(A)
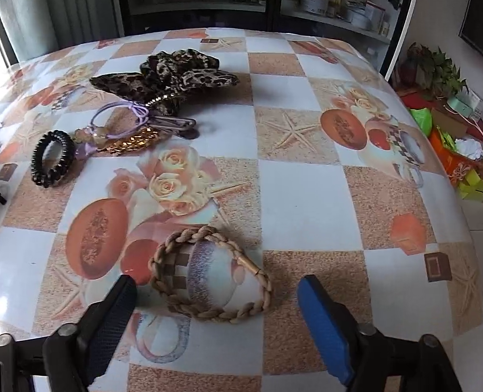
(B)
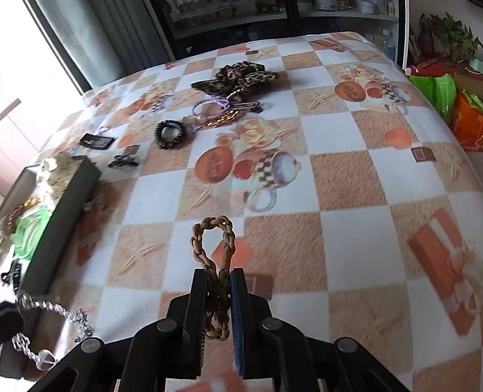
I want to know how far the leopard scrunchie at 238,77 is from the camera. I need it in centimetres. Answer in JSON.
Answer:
{"result_cm": 30.5}
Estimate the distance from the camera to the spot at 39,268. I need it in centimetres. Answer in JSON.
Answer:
{"result_cm": 18.9}
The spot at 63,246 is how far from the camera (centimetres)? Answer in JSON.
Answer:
{"result_cm": 22.3}
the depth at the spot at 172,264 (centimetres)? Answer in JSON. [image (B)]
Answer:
{"result_cm": 19.4}
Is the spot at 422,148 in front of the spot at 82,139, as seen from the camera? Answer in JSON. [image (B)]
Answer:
{"result": true}
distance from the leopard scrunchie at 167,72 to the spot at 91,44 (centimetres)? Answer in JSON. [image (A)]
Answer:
{"result_cm": 31.4}
